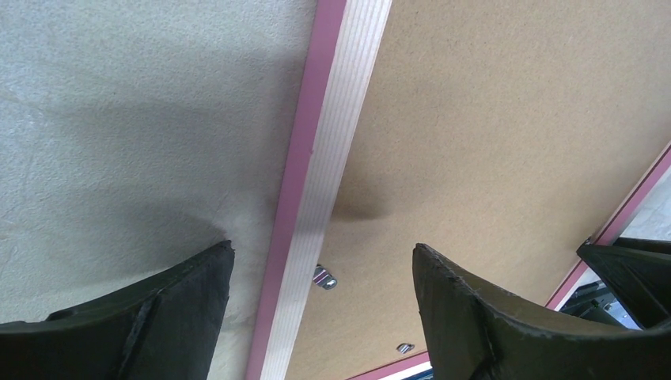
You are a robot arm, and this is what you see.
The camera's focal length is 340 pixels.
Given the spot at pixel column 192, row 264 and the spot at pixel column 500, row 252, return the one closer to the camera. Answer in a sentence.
The spot at pixel column 192, row 264 is nearer the lens.
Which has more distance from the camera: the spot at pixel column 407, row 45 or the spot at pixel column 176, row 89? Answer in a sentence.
I think the spot at pixel column 407, row 45.
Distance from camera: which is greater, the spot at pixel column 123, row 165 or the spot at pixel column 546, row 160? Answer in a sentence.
That would be the spot at pixel column 546, row 160.
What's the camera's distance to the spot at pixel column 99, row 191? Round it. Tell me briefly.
0.11 meters or so.
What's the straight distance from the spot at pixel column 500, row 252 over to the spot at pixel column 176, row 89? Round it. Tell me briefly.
Somewhere around 0.25 meters.
